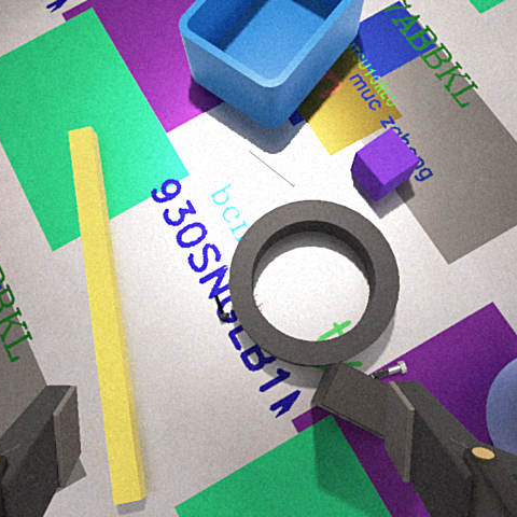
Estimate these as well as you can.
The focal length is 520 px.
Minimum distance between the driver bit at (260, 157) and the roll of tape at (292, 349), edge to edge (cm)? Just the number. 1.9
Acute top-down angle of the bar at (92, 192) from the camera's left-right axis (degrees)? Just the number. 78
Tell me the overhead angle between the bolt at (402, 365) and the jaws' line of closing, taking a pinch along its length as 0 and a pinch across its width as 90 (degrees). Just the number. 17
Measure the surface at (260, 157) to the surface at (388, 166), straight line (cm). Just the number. 8.8
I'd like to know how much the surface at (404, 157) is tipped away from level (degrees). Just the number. 0
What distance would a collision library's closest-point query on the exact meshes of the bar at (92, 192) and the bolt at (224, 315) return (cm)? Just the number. 6.3
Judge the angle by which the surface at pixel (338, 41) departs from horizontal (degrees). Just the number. 90
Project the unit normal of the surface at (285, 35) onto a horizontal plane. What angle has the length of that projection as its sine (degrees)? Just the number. 0
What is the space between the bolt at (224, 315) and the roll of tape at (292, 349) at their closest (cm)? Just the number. 0.4
